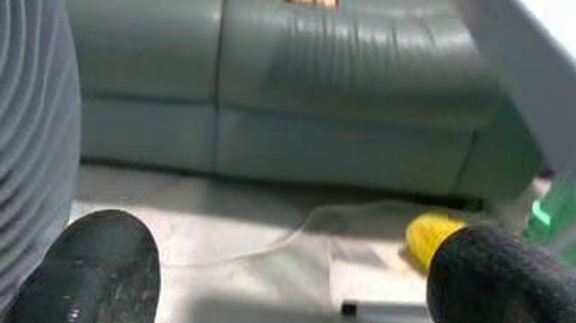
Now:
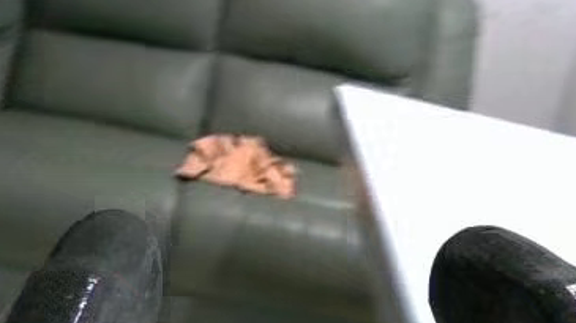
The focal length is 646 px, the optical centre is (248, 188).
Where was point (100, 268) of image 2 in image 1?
on the gripper
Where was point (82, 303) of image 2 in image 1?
on the gripper
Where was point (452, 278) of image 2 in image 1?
on the gripper
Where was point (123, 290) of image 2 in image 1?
on the gripper
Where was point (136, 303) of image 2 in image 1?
on the gripper
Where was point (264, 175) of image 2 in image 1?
out of view
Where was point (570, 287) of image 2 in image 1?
on the gripper
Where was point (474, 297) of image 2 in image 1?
on the gripper
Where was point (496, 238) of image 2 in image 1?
on the gripper
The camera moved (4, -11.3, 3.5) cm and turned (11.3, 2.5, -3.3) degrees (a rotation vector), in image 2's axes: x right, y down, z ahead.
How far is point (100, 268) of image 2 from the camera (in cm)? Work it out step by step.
Match in image 1: it moves with the camera, so can't triangulate
Depth ≈ 7.8 cm
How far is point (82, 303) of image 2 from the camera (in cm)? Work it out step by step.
Match in image 1: it moves with the camera, so can't triangulate
Depth ≈ 7.1 cm
